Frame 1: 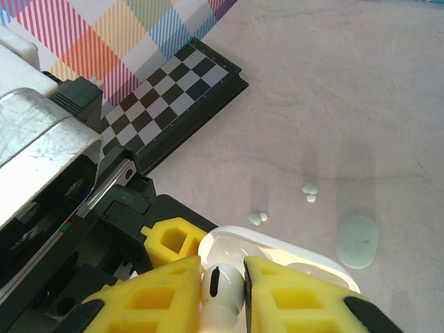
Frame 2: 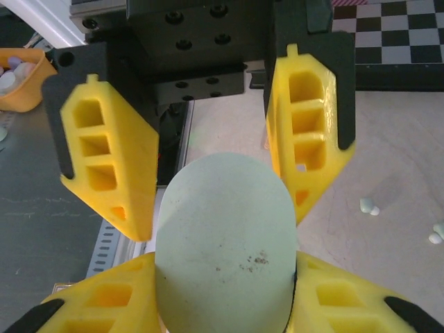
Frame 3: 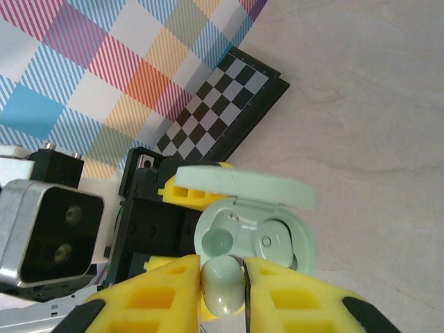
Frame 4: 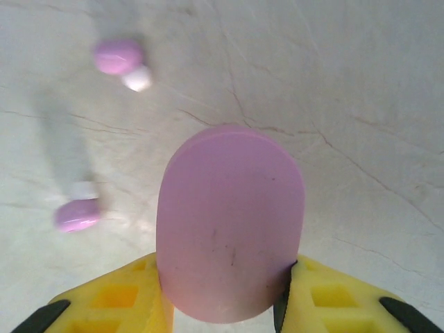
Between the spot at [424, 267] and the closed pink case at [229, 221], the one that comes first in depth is the closed pink case at [229, 221].
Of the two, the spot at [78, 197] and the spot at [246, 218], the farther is the spot at [78, 197].
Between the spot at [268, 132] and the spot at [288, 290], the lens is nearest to the spot at [288, 290].
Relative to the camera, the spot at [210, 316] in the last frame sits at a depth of 3 inches.
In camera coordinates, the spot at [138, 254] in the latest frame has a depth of 6 inches.
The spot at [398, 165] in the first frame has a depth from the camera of 14 inches.
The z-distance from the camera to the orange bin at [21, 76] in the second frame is 26 inches.
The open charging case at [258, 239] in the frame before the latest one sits 5 inches from the camera.
